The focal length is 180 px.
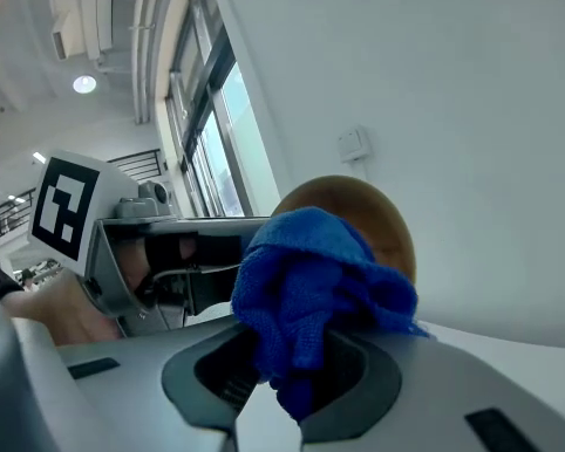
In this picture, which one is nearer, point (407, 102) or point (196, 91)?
point (407, 102)

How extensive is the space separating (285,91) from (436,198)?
1.951 feet

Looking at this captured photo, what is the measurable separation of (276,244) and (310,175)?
567mm

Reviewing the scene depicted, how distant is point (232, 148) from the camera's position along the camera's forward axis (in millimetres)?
1601

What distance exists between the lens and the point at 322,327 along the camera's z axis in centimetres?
7.8

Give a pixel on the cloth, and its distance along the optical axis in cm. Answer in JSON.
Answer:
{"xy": [306, 280], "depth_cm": 8.2}

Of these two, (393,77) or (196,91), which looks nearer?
(393,77)

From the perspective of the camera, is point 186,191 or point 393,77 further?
point 186,191

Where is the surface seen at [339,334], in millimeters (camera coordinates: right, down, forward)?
(26, 50, 72)

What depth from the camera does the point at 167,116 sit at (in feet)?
11.090

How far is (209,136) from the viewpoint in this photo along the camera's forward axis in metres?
1.962

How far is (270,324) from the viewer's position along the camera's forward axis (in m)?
0.080

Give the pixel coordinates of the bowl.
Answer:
(380, 226)

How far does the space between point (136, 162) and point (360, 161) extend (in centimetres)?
544.8

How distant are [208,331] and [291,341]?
4.0cm

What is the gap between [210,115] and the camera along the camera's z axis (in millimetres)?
1781

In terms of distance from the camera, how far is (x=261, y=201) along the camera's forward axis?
5.109 ft

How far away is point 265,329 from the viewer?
3.12 inches

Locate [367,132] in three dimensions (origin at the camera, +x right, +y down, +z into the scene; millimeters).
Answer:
(225, -249, 410)
